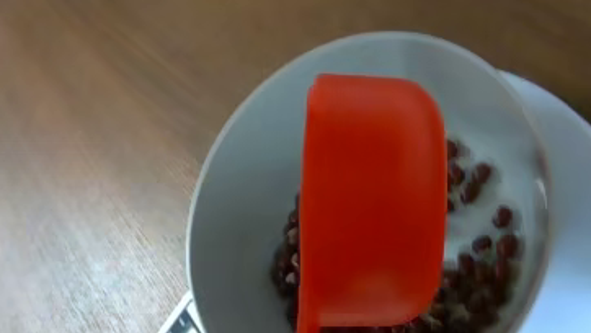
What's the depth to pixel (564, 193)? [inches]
6.6in
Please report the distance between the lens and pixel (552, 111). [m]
0.181m
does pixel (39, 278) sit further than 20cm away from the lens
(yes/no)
yes
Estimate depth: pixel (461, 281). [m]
0.172m
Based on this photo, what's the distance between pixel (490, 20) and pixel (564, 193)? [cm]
11.4cm
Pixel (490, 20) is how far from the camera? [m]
0.252m
